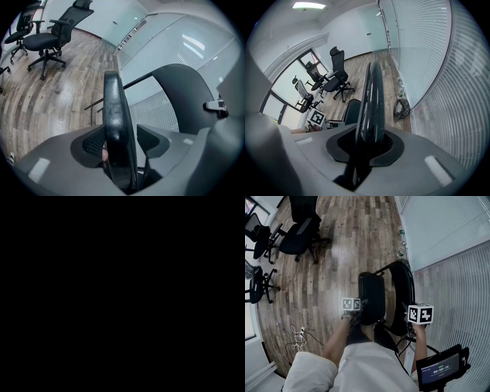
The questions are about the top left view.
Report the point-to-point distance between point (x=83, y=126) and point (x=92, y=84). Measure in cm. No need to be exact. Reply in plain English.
62 cm
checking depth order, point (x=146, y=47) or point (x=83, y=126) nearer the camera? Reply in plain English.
Pretty sure it's point (x=83, y=126).
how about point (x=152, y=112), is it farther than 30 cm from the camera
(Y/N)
Y
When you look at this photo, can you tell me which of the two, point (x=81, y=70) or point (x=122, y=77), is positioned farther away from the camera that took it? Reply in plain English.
Point (x=122, y=77) is further away.
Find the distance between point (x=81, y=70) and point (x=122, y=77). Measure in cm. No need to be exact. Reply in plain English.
Approximately 90 cm.
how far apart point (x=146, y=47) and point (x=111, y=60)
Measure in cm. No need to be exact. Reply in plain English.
Straight line: 107 cm.
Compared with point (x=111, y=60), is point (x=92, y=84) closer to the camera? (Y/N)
Y
